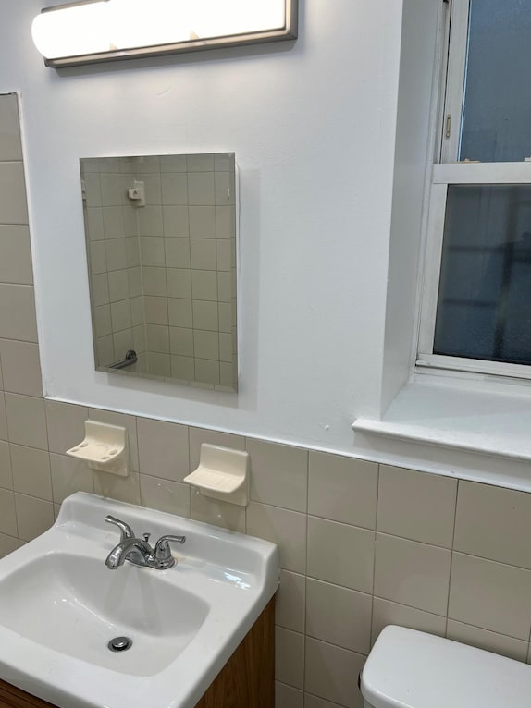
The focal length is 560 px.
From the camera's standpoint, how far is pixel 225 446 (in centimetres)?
130

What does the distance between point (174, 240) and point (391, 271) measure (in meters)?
0.49

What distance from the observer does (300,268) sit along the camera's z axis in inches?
45.0

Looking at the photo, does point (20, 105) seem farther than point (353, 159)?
Yes

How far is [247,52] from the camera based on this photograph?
3.56 feet

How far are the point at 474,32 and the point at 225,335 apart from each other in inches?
33.9

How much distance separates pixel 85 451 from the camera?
142 cm

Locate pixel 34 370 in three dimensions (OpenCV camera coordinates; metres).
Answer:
(-0.63, 0.04, 1.52)

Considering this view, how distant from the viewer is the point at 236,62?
110 centimetres

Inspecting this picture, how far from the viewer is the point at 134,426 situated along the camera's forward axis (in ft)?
4.62

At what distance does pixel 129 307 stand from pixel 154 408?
0.84 feet

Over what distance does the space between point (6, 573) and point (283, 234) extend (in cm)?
100

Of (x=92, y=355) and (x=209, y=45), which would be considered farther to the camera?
(x=92, y=355)

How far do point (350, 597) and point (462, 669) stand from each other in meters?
0.26

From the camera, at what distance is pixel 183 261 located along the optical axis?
1.25 meters

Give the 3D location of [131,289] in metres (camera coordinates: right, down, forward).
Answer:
(-0.32, -0.15, 1.33)

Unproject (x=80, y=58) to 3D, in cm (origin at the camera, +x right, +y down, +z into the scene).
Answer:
(-40, -65, 121)

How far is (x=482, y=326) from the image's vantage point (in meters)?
1.34

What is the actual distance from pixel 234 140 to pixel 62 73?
47 cm

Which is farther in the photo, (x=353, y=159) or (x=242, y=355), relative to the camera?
(x=242, y=355)

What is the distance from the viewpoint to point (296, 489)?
125cm
